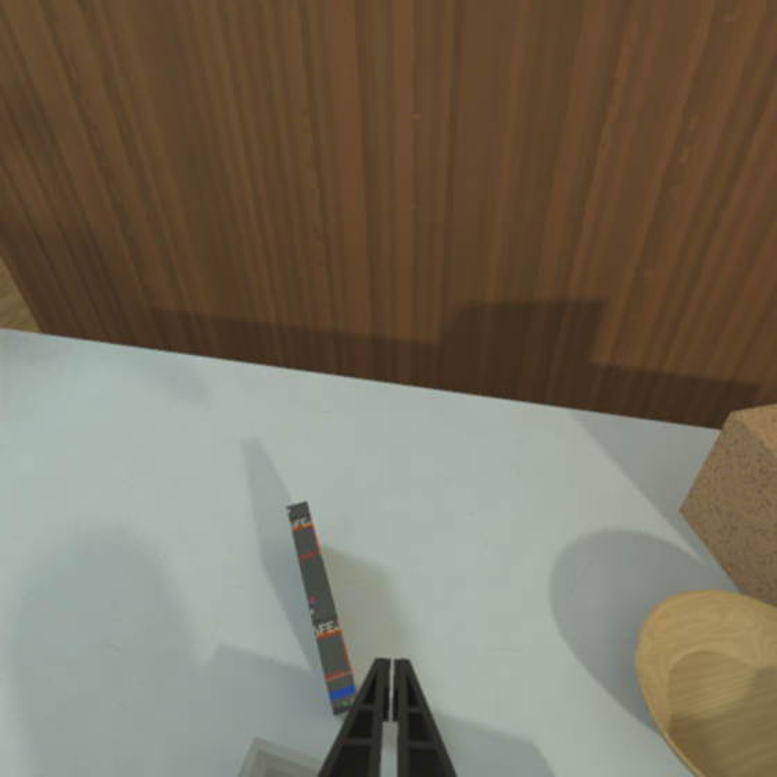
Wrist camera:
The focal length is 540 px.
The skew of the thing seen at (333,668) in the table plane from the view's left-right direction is 72 deg.
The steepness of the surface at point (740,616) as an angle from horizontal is 55 deg.
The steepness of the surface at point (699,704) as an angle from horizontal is 0 deg.
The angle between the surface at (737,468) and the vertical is 0 deg.
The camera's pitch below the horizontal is 41 deg.
